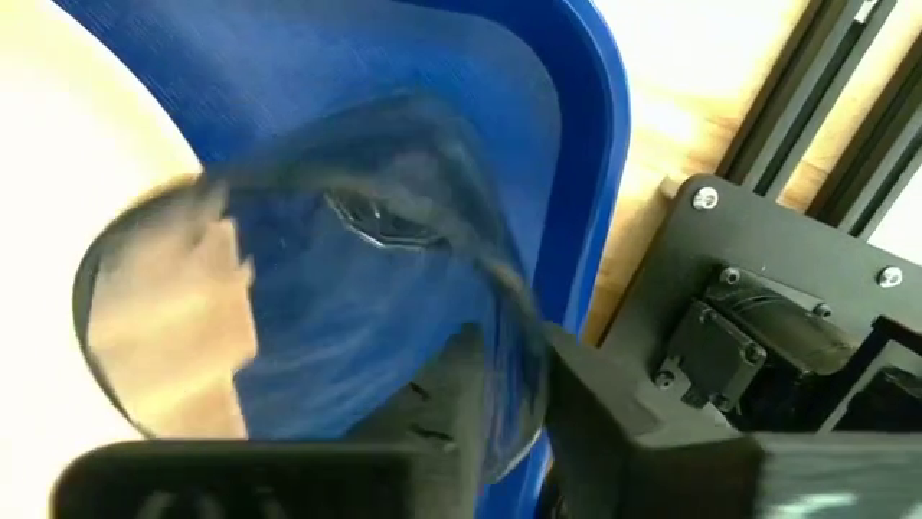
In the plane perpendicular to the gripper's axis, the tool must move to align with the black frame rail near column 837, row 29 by 12.9 centimetres to the right and 7.6 centimetres up.
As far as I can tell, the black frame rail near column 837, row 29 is 17.5 centimetres from the camera.
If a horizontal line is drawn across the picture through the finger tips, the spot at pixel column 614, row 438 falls below it.
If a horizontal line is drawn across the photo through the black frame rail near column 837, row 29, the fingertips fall below it.
